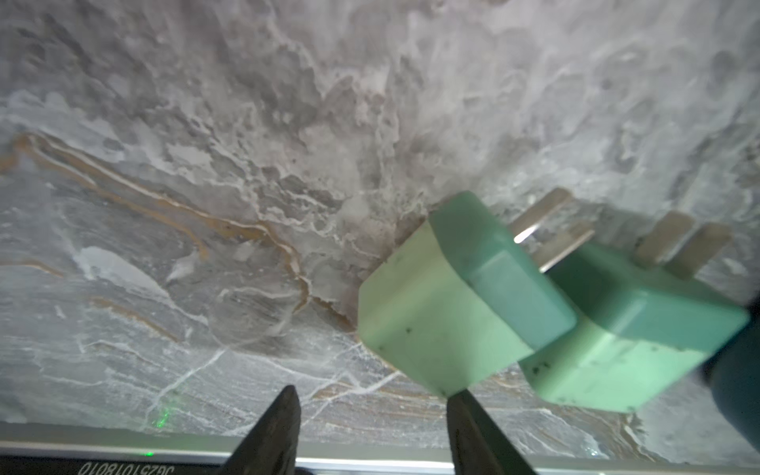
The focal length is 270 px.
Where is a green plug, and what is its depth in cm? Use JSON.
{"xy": [655, 322], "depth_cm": 6.8}
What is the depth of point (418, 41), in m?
0.061
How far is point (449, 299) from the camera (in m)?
0.064
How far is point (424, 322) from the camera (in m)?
0.067
